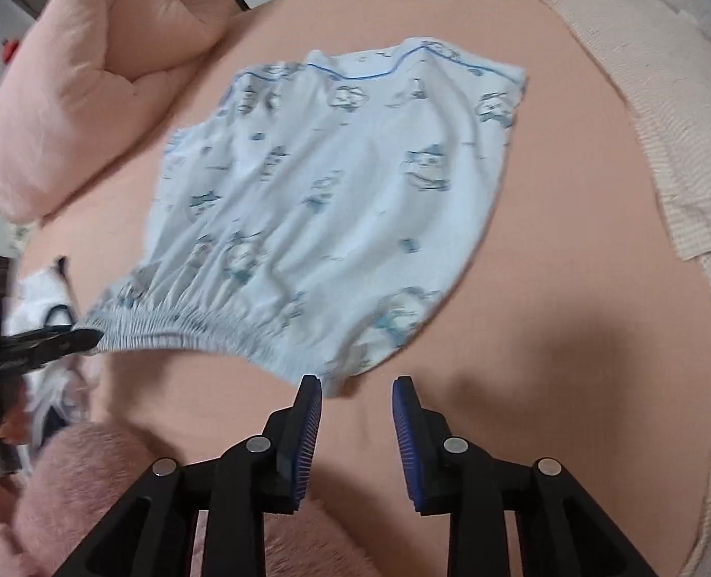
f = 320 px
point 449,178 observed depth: 8.6 inches.
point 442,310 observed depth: 8.1 inches.
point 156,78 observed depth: 15.1 inches.
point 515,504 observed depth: 2.5 inches.
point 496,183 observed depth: 8.3 inches.
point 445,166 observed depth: 8.6 inches.
